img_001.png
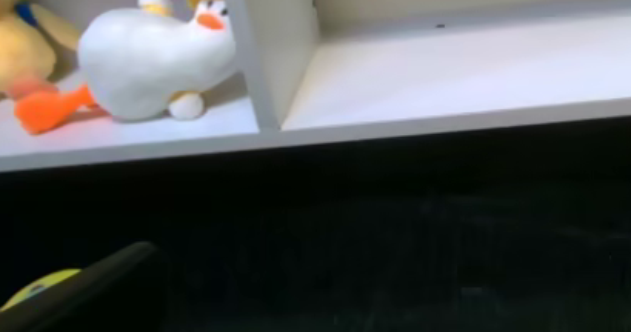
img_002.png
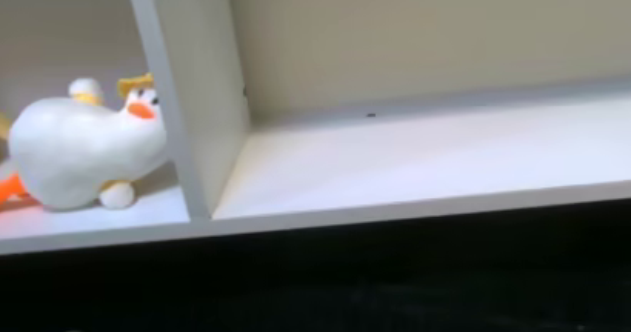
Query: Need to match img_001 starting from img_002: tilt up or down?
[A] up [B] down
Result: [B]
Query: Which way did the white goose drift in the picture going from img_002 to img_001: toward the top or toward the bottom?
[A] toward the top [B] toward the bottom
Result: [A]
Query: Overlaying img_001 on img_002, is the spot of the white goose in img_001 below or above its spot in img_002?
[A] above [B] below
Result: [A]
